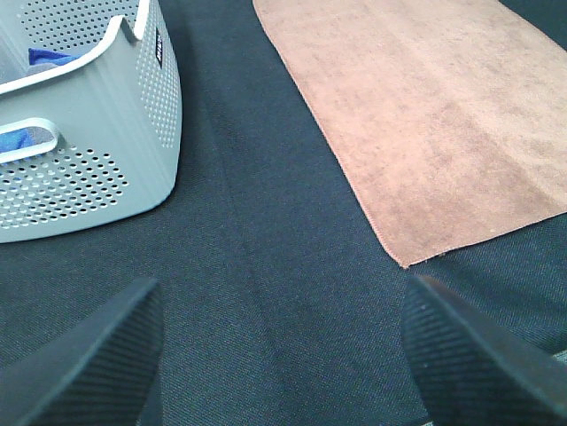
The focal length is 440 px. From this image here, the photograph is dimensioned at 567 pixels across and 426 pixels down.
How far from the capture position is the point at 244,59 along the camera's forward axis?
24.39 inches

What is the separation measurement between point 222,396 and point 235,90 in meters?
0.378

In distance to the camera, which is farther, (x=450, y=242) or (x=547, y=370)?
(x=450, y=242)

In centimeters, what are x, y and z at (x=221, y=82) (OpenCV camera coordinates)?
(-8.1, -14.9, 58.9)

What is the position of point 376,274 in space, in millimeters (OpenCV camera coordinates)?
(82, 70, 379)

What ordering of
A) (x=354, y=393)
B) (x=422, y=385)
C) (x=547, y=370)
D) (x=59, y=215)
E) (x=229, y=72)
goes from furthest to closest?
(x=229, y=72) → (x=59, y=215) → (x=354, y=393) → (x=422, y=385) → (x=547, y=370)

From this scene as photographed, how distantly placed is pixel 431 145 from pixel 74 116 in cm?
34.6

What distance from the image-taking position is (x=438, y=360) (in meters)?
0.099

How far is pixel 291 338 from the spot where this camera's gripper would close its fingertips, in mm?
246

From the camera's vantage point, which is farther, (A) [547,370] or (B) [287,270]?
(B) [287,270]

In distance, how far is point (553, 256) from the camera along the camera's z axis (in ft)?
1.210

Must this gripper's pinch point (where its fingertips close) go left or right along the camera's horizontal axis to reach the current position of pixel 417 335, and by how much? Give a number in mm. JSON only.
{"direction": "right", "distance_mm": 34}

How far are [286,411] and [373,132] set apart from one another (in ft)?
0.993

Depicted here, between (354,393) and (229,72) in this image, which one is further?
(229,72)

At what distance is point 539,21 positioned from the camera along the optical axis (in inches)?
23.01

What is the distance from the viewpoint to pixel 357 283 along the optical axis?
14.79 inches

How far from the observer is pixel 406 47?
0.589 meters

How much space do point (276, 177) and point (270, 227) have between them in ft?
0.212

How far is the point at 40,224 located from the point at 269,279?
232 millimetres

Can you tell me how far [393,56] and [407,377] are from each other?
410 mm

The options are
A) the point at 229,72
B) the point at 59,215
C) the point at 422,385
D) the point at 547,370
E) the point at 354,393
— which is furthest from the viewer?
the point at 229,72

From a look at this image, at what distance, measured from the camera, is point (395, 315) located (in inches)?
13.93

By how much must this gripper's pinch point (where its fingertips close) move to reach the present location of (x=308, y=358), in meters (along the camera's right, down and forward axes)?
(0.021, 0.096, 0.220)

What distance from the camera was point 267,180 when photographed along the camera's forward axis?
46.5cm

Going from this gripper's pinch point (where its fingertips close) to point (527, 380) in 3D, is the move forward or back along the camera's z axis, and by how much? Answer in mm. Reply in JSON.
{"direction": "back", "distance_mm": 50}

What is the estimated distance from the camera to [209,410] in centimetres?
32.5

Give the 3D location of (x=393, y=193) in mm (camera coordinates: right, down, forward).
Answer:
(111, 0, 434)
